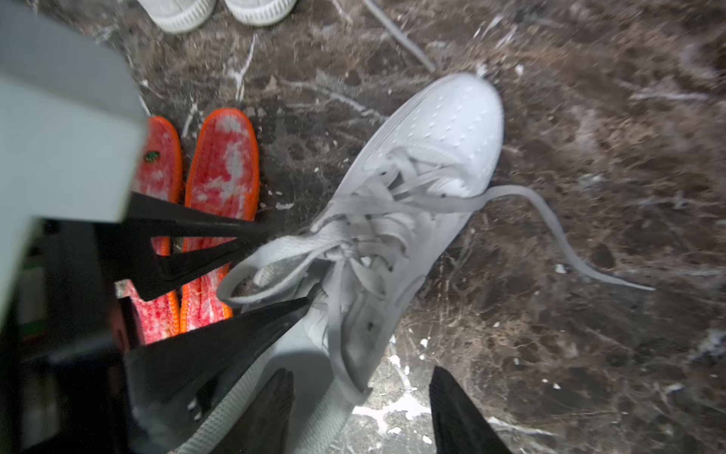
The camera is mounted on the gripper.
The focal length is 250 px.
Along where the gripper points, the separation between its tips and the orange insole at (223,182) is 0.178 m.
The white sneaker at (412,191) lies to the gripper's right.
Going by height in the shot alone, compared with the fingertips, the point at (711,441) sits lower.
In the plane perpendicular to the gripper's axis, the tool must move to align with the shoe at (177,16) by 0.194 m left and 0.159 m up.
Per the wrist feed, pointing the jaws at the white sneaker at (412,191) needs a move up.
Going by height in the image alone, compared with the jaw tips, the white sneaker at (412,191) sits higher.
